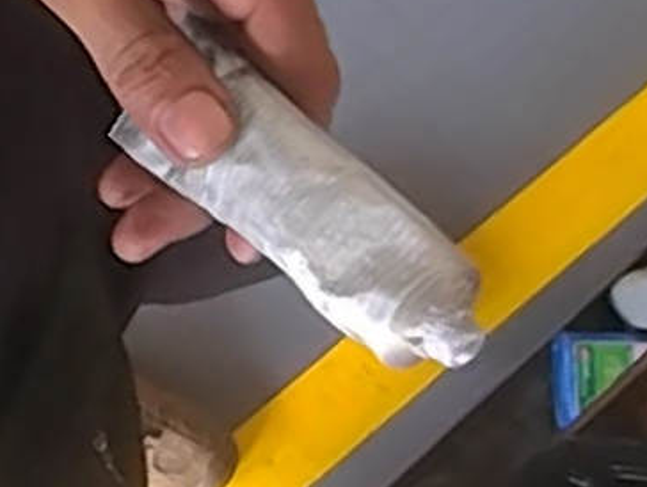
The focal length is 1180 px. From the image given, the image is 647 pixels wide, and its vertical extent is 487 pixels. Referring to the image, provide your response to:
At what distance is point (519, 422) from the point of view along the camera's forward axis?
1324mm

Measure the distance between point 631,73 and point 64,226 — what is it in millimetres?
1409

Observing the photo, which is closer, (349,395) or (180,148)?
(180,148)

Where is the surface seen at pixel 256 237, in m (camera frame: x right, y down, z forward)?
(-0.016, -0.002, 0.284)

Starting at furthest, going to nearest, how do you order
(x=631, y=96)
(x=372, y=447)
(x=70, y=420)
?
(x=631, y=96) → (x=372, y=447) → (x=70, y=420)

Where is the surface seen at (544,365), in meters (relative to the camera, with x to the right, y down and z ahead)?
(0.249, 0.137, 1.336)

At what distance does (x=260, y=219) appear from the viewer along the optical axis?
282 mm

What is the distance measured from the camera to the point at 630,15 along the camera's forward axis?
168.4 cm

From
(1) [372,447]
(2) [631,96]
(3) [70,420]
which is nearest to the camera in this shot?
(3) [70,420]

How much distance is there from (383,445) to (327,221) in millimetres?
1108

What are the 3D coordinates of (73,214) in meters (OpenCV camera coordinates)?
(-0.084, -0.010, 0.392)

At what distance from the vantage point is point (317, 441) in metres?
1.351

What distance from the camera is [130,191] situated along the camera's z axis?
1.076 ft

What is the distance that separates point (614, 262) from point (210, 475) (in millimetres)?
525

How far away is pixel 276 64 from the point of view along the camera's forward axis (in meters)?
0.301

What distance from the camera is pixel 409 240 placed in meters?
0.264

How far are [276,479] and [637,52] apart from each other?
2.655ft

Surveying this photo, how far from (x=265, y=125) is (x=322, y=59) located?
25mm

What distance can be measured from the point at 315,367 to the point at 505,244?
324mm

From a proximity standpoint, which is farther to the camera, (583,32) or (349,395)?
(583,32)

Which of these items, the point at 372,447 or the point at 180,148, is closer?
the point at 180,148

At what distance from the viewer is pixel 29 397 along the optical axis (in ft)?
1.320

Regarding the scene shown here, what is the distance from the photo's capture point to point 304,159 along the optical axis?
28.3 centimetres
